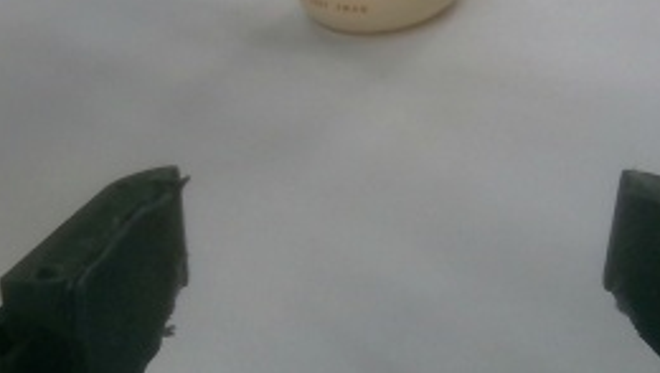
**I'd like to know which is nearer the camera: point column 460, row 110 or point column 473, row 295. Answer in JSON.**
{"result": "point column 473, row 295"}

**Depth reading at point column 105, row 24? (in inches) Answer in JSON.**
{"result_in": 15.0}

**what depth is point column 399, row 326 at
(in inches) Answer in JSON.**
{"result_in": 7.1}

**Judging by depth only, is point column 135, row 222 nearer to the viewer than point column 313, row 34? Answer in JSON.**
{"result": true}

